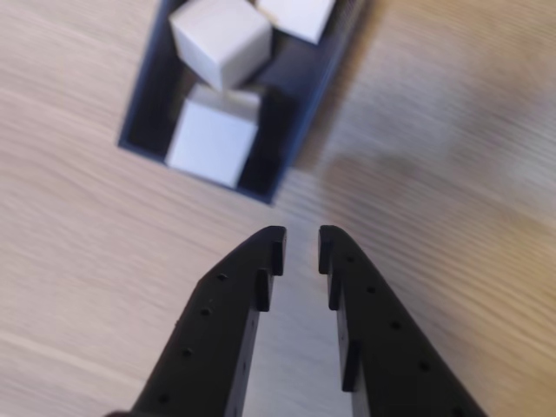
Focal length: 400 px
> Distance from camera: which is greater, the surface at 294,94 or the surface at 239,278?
The surface at 294,94
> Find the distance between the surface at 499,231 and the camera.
15.5 centimetres
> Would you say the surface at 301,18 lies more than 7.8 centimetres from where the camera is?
Yes
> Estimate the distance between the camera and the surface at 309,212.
16.6 centimetres
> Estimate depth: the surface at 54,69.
14.7 centimetres
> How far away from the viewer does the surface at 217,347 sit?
7.3 centimetres
